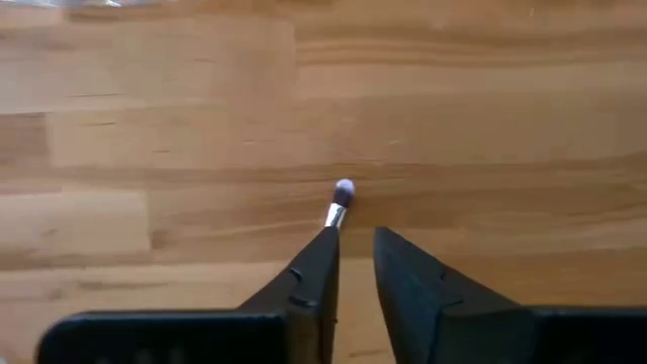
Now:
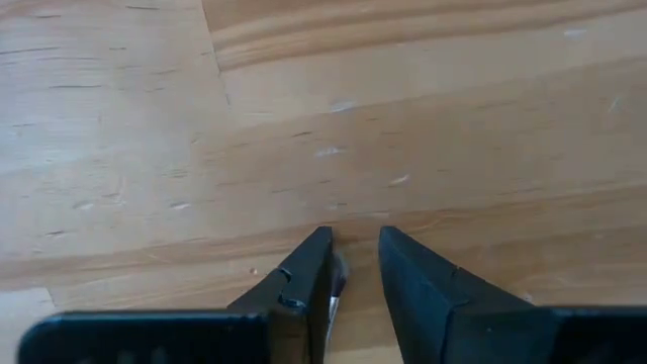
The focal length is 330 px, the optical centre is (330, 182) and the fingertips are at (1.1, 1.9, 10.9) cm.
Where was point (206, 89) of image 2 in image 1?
[285, 74]
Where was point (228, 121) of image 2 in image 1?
[294, 94]
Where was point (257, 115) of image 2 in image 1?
[313, 93]
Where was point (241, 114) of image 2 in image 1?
[303, 91]
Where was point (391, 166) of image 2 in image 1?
[390, 132]
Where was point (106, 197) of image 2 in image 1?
[200, 131]
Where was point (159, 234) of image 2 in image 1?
[234, 159]
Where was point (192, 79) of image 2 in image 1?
[280, 67]
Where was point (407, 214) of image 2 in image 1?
[396, 165]
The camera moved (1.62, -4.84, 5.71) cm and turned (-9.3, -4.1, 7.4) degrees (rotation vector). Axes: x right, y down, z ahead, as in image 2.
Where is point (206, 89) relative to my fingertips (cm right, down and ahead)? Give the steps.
In image 1: (285, 74)
Lens distortion: small
With the camera's turn undone = (285, 74) rotated by (9.3, 4.1, -7.4) degrees = (289, 18)
Disparity in x = 289 - 206 = 83 px
Pixels from centre = 289 - 330 = -41 px
Depth = (focal length * move right - pixels from centre * move ahead) / disparity = (330 * 1.62 - (-41) * 5.71) / 83 = (534.6 - (-234.11)) / 83 = 768.71 / 83 = 9.3 cm
Right of the camera = (x - centre x) * depth / focal length = (206 - 330) * 9.3 / 330 = -3.5 cm
Down from the camera = (y - centre y) * depth / focal length = (89 - 182) * 9.3 / 330 = -2.6 cm
Offset = (right, down, depth) - fingertips = (-3.5, -2.6, 9.3) - (1.1, 1.9, 10.9) = (-4.6, -4.5, -1.6) cm
Is that point where the fingertips would close? no
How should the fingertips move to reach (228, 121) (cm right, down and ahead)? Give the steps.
In image 1: (294, 94)
Lens distortion: small
With the camera's turn undone = (294, 94) rotated by (9.3, 4.1, -7.4) degrees = (301, 39)
Disparity in y = 39 - 121 = -82 px
Pixels from centre = 39 - 182 = -143 px
Depth = (focal length * move down - pixels from centre * move ahead) / disparity = (330 * (-4.84) - (-143) * 5.71) / (-82) = (-1597.2 - (-816.53)) / (-82) = -780.67 / (-82) = 9.5 cm
Right of the camera = (x - centre x) * depth / focal length = (228 - 330) * 9.5 / 330 = -2.9 cm
Down from the camera = (y - centre y) * depth / focal length = (121 - 182) * 9.5 / 330 = -1.8 cm
Offset = (right, down, depth) - fingertips = (-2.9, -1.8, 9.5) - (1.1, 1.9, 10.9) = (-4.0, -3.7, -1.4) cm
Is that point where the fingertips would close? no
